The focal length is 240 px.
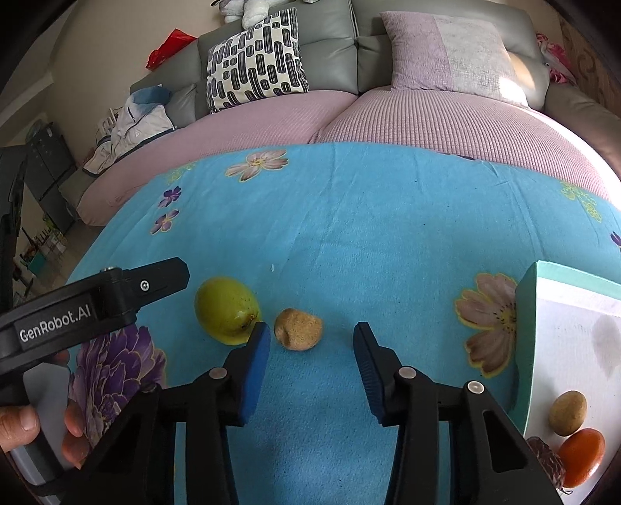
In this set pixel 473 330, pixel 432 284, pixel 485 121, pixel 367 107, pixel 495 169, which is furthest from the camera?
pixel 367 107

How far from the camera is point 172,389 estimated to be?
67mm

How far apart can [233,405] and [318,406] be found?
0.056m

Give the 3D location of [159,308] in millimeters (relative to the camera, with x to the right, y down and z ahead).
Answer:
(-124, 34, 167)

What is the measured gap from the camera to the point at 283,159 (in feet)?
0.903

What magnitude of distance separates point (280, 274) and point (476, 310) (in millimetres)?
130

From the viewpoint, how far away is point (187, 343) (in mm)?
142

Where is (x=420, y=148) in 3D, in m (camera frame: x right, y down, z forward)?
(0.131, -0.141, 0.234)

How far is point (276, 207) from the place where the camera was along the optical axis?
8.35 inches

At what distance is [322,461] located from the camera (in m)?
0.085

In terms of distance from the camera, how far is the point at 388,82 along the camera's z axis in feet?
1.873

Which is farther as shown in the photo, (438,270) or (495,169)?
(495,169)

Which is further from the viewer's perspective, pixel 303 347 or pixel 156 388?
pixel 303 347

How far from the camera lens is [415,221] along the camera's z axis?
0.166 m

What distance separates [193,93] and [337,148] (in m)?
1.107

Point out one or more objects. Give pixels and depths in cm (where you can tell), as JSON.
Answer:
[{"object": "small brown fruit", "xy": [298, 328], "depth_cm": 11.8}, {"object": "orange fruit", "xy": [582, 455]}, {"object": "tan fruit", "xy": [568, 413]}]

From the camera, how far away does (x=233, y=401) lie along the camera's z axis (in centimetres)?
6.6

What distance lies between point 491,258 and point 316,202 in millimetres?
150
